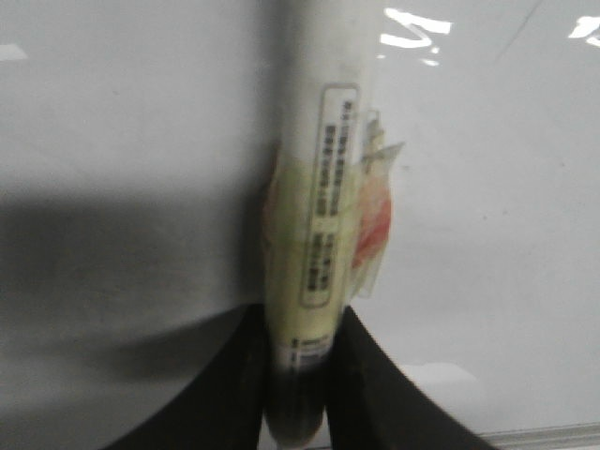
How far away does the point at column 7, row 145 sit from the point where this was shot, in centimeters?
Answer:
Approx. 9.4 centimeters
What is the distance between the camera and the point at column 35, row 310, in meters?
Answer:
Approx. 0.112 meters
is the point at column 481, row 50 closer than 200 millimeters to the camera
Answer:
Yes
